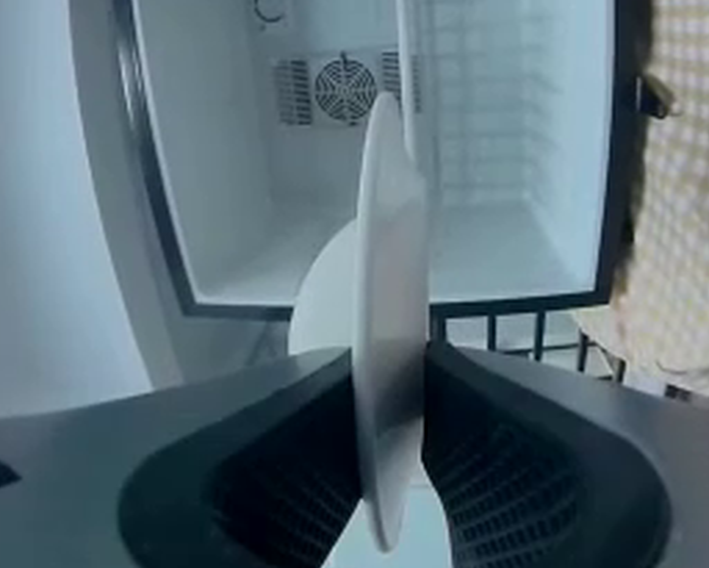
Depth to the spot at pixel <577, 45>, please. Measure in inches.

roughly 12.0 in

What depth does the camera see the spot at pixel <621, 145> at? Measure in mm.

roughly 301 mm

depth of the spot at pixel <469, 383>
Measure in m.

roughly 0.096 m

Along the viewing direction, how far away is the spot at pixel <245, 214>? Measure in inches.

roughly 20.1 in

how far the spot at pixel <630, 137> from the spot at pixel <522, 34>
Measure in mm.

roughly 219 mm

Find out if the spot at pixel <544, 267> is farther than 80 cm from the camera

no

